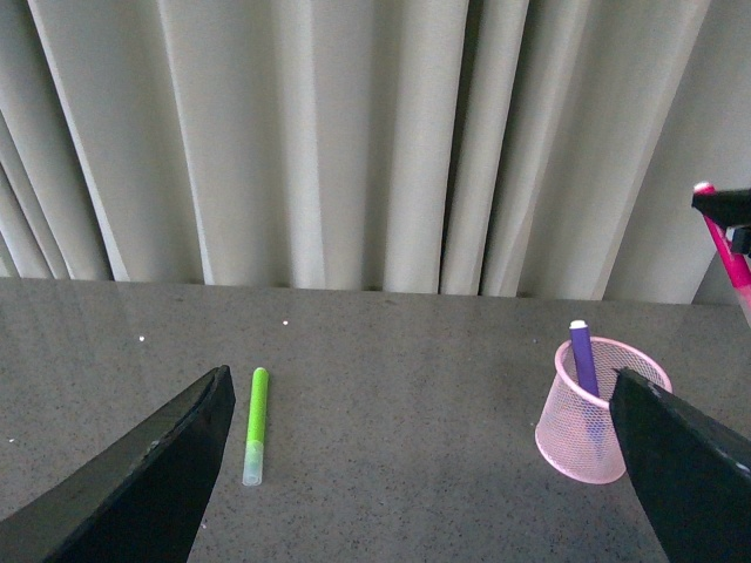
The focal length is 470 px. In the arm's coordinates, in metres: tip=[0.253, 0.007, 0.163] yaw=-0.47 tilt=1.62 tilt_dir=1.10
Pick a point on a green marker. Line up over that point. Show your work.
Green marker: pixel (256, 416)
Where the gripper would land: below the picture
Gap right in the picture ≈ -0.113 m
Gap up in the picture ≈ 0.252 m
Picture right, in the arm's axes = (cos(yaw), sin(yaw)) = (cos(-0.47), sin(-0.47)) = (0.892, -0.453)
Picture up, in the arm's axes = (-sin(yaw), cos(yaw)) = (0.453, 0.892)
Move = gap right × picture right + gap up × picture up = -0.113 × (0.892, -0.453) + 0.252 × (0.453, 0.892) = (0.013, 0.276) m
Target = tip + move = (0.253, 0.007) + (0.013, 0.276) = (0.266, 0.283) m
Length of the move = √(0.013² + 0.276²) = 0.276 m
Lined up to begin with (within 0.02 m)? 0.276 ≥ 0.02, so no
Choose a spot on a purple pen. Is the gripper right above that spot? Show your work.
Purple pen: pixel (580, 331)
Where the gripper would land: below the picture
Gap right in the picture ≈ 0.169 m
Gap up in the picture ≈ 0.253 m
Picture right, in the arm's axes = (cos(yaw), sin(yaw)) = (cos(-0.47), sin(-0.47)) = (0.892, -0.453)
Picture up, in the arm's axes = (-sin(yaw), cos(yaw)) = (0.453, 0.892)
Move = gap right × picture right + gap up × picture up = 0.169 × (0.892, -0.453) + 0.253 × (0.453, 0.892) = (0.265, 0.149) m
Target = tip + move = (0.253, 0.007) + (0.265, 0.149) = (0.518, 0.156) m
Length of the move = √(0.265² + 0.149²) = 0.304 m
Lined up (within 0.02 m)? 0.304 ≥ 0.02, so no
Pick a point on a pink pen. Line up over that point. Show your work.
Pink pen: pixel (736, 266)
Where the gripper would land: below the picture
Gap right in the picture ≈ 0.226 m
Gap up in the picture ≈ 0.192 m
Picture right, in the arm's axes = (cos(yaw), sin(yaw)) = (cos(-0.47), sin(-0.47)) = (0.892, -0.453)
Picture up, in the arm's axes = (-sin(yaw), cos(yaw)) = (0.453, 0.892)
Move = gap right × picture right + gap up × picture up = 0.226 × (0.892, -0.453) + 0.192 × (0.453, 0.892) = (0.289, 0.069) m
Target = tip + move = (0.253, 0.007) + (0.289, 0.069) = (0.542, 0.076) m
Length of the move = √(0.289² + 0.069²) = 0.297 m
Lined up to begin with (within 0.02 m)? 0.297 ≥ 0.02, so no
